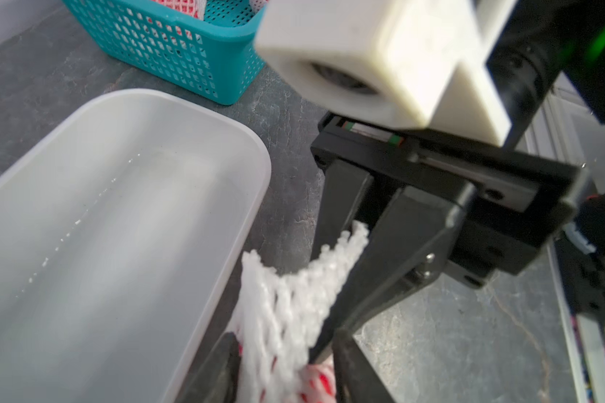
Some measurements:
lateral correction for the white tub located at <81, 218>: left
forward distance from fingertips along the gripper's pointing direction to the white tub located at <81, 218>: 12 cm
